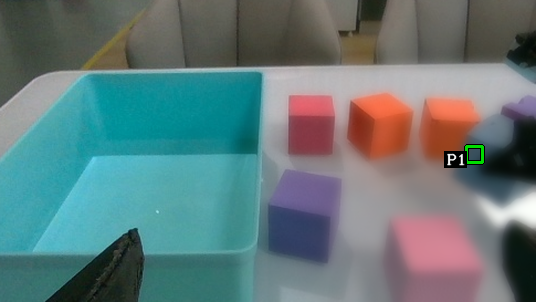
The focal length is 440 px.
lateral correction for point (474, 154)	right
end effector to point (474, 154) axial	27.6 centimetres
